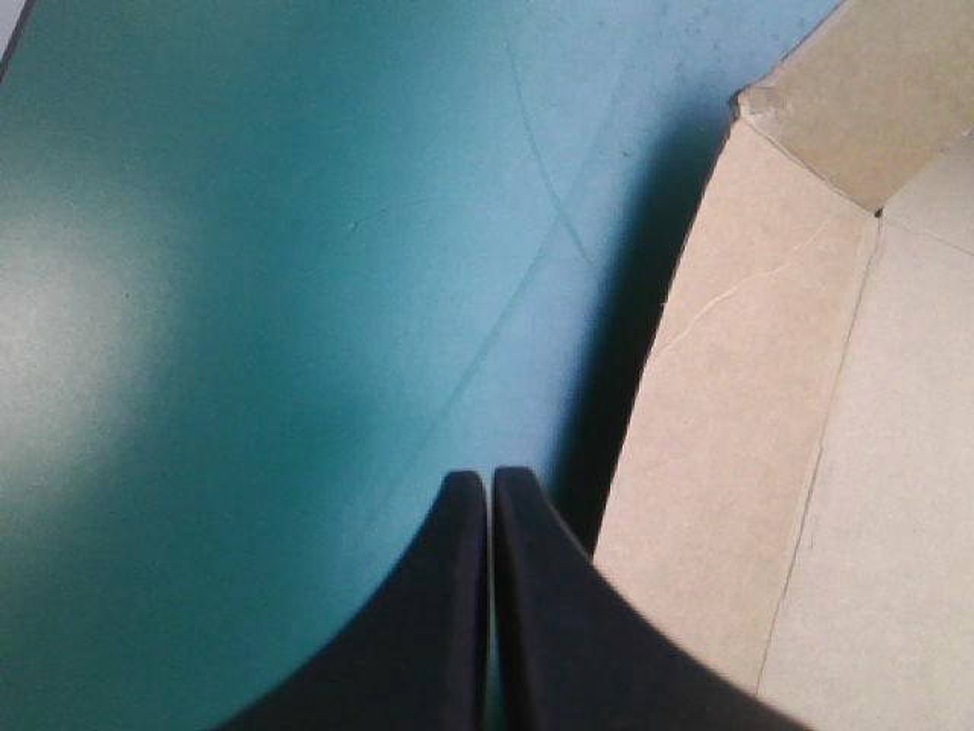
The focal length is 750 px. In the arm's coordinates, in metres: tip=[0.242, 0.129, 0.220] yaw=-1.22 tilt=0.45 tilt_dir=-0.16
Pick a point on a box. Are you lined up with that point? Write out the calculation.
Box: pixel (789, 524)
Spot straight below the gripper: (391, 431)
Error right in the picture ≈ 0.155 m
Error up in the picture ≈ -0.045 m
Picture right, in the arm's axes = (cos(yaw), sin(yaw)) = (cos(-1.22), sin(-1.22)) = (0.344, -0.939)
Picture up, in the arm's axes = (-sin(yaw), cos(yaw)) = (0.939, 0.344)
Move = error right × picture right + error up × picture up = 0.155 × (0.344, -0.939) + (-0.045) × (0.939, 0.344) = (0.011, -0.161) m
New position = tip + move = (0.242, 0.129) + (0.011, -0.161) = (0.253, -0.032) m
Length of the move = √(0.011² + (-0.161)²) = 0.161 m
Lined up (within 0.02 m)? 0.161 ≥ 0.02, so no
